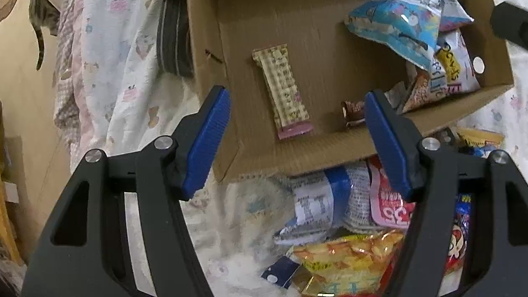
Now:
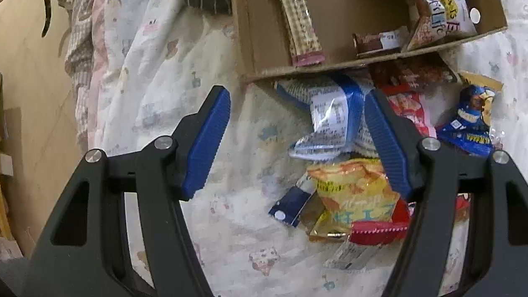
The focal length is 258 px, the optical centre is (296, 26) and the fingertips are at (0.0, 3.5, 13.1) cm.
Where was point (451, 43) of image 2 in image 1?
[451, 106]
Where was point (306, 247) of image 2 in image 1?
out of view
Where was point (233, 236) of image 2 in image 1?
[230, 294]
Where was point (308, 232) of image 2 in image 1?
[300, 291]
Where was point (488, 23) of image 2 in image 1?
[494, 77]
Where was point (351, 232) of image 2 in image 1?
out of view
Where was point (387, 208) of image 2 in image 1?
[373, 281]
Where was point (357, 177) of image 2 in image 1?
[343, 256]
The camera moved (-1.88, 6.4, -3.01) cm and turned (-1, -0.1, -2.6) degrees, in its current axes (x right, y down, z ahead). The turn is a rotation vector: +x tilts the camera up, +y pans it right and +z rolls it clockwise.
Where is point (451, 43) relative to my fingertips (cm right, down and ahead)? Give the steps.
In image 1: (451, 106)
Lens distortion: too large to triangulate
Estimated depth ≈ 20.4 cm
Right of the camera ≈ 14.1 cm
Down from the camera ≈ 1.6 cm
From the fingertips = (right, down, depth) - fingertips = (14.1, 1.6, 20.4) - (0.0, 3.5, 13.1) = (14.1, -1.9, 7.3) cm
Would the fingertips close on that exact spot? no
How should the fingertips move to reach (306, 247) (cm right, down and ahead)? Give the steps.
In image 1: out of view, so can't triangulate
Estimated depth ≈ 17.5 cm
Right of the camera ≈ 0.9 cm
Down from the camera ≈ 20.8 cm
From the fingertips = (right, down, depth) - fingertips = (0.9, 20.8, 17.5) - (0.0, 3.5, 13.1) = (0.9, 17.3, 4.4) cm
Would the fingertips close on that exact spot? no
